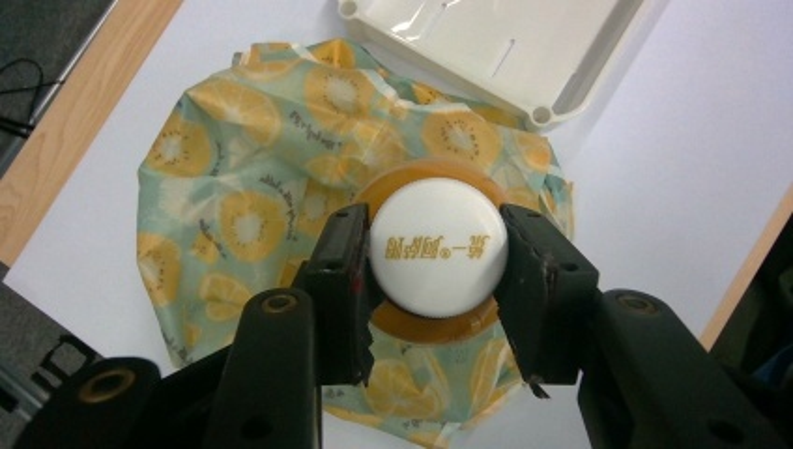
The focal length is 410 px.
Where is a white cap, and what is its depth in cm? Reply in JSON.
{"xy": [438, 231], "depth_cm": 9.5}
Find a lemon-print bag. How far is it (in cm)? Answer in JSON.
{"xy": [302, 122], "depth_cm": 24.1}
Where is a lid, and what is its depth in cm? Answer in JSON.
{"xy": [524, 51], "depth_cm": 32.0}
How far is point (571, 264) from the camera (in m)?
0.077
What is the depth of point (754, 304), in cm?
36.5
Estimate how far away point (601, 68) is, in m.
0.299
